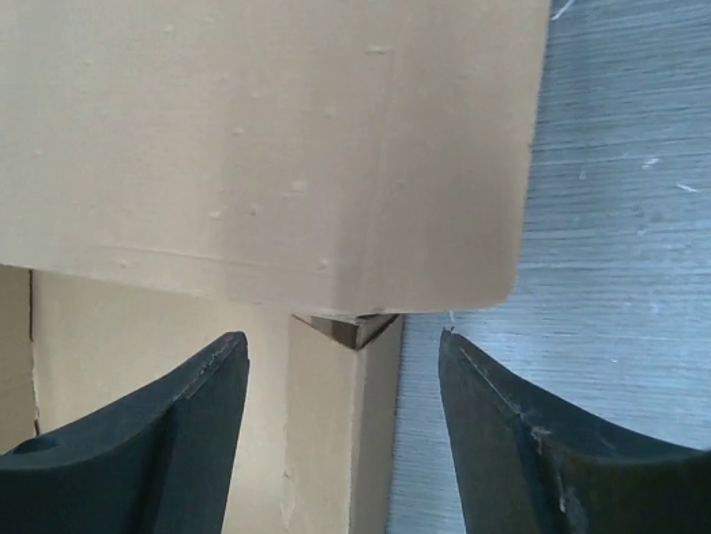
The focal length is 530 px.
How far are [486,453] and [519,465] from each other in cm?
2.0

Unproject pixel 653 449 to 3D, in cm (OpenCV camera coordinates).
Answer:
(3.8, 2.3, 6.8)

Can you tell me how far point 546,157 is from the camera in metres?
0.232

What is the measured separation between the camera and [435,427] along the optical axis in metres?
0.270

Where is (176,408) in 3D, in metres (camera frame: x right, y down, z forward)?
(-0.031, 0.025, 0.092)

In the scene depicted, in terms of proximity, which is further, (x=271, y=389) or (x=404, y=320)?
(x=271, y=389)

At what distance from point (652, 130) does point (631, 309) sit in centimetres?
7.5

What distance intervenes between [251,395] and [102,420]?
8.55 inches

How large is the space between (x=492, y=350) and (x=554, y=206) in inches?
2.85

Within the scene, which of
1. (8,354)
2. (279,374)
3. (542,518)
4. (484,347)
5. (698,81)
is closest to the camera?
(542,518)

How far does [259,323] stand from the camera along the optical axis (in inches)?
11.37

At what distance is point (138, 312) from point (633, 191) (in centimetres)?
27.1

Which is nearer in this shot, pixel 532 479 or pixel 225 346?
pixel 532 479

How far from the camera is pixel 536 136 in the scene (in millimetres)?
232

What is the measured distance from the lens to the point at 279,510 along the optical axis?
0.301 meters

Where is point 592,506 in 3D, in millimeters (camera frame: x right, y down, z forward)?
(26, 26, 57)

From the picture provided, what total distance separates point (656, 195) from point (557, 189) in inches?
1.52

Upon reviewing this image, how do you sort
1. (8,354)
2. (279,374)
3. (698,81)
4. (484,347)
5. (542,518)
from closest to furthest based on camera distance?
(542,518)
(698,81)
(484,347)
(279,374)
(8,354)

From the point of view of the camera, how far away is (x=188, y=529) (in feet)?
0.316

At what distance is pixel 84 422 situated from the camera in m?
0.084

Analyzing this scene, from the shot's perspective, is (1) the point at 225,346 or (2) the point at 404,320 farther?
(2) the point at 404,320

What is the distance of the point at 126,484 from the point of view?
0.070 m

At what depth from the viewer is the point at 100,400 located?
0.340m
